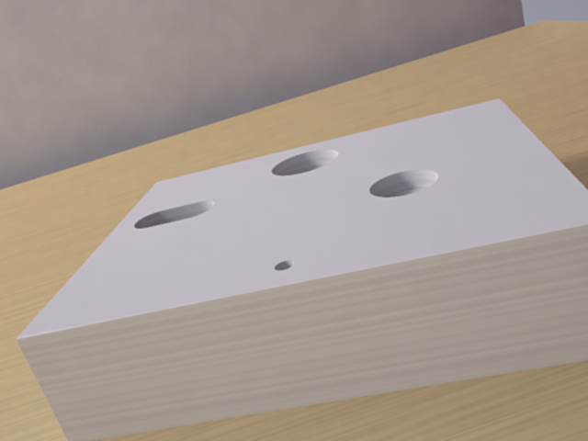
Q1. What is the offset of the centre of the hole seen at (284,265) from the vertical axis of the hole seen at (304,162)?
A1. 10.4 cm

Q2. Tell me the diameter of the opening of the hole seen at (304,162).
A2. 3.1 cm

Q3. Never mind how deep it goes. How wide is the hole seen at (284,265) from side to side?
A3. 0.6 cm

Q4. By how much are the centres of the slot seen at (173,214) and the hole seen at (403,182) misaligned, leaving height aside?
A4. 9.9 cm

